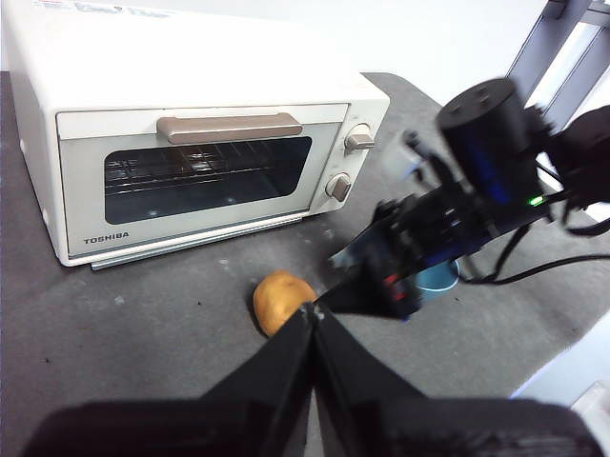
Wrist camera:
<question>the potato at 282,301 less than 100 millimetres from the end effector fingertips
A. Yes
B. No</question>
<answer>B</answer>
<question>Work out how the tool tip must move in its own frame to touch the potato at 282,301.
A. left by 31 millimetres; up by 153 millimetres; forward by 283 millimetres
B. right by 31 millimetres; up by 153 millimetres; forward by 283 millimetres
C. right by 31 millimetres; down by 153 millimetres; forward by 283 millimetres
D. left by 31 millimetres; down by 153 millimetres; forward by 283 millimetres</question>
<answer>D</answer>
